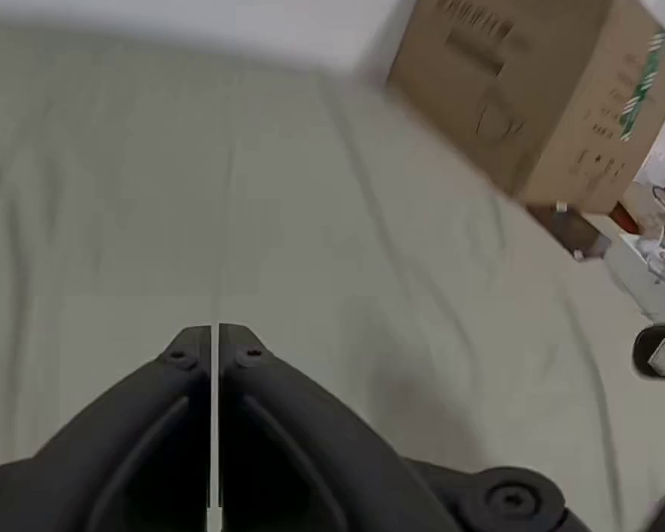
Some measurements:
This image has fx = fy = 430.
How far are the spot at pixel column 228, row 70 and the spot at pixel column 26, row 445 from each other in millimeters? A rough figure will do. 855 mm
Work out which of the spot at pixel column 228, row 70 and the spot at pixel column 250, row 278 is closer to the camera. The spot at pixel column 250, row 278
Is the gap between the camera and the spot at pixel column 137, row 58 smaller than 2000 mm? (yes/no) Yes
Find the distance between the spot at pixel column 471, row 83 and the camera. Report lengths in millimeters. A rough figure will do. 955 mm
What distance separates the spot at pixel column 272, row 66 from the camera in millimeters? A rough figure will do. 1006 mm
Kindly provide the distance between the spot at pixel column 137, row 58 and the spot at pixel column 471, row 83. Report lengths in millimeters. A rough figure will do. 780 mm
